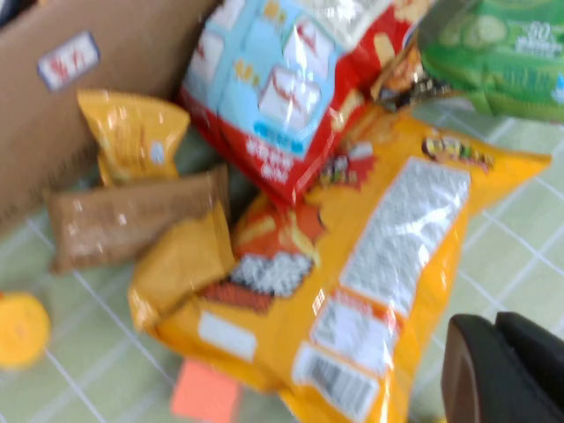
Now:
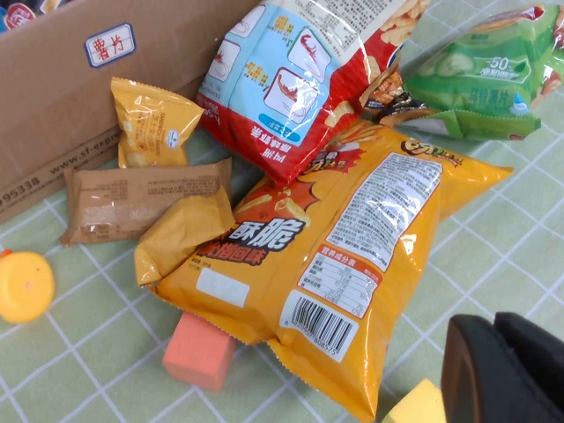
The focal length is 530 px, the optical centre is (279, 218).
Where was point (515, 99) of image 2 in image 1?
[557, 82]
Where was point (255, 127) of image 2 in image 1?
[250, 139]
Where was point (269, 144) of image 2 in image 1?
[268, 159]
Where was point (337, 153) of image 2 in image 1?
[348, 162]
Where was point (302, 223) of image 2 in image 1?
[311, 263]
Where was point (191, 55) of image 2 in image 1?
[168, 41]
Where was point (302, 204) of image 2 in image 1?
[310, 235]
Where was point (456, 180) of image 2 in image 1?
[487, 186]
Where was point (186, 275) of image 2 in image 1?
[187, 321]
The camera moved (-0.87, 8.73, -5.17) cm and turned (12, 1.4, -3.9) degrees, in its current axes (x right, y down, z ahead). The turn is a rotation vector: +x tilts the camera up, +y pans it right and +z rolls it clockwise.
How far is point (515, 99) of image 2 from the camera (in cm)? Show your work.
Same point in image 1: (557, 82)
Lens distortion: small
With the camera's turn undone = (557, 82) rotated by (-12, -1.4, 3.9) degrees = (538, 215)
Disparity in y = 215 - 99 = 116 px
Pixels from centre = 215 - 218 = -3 px
Depth = (focal length * move down - pixels from centre * move ahead) / disparity = (530 * 8.73 - (-3) * (-5.17)) / 116 = (4626.9 - 15.51) / 116 = 4611.39 / 116 = 39.8 cm
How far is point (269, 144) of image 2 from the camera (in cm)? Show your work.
Same point in image 1: (268, 159)
Lens distortion: small
With the camera's turn undone = (268, 159) rotated by (-12, -1.4, 3.9) degrees = (255, 269)
Disparity in y = 269 - 144 = 125 px
Pixels from centre = 269 - 218 = 51 px
Depth = (focal length * move down - pixels from centre * move ahead) / disparity = (530 * 8.73 - 51 * (-5.17)) / 125 = (4626.9 - (-263.67)) / 125 = 4890.57 / 125 = 39.1 cm
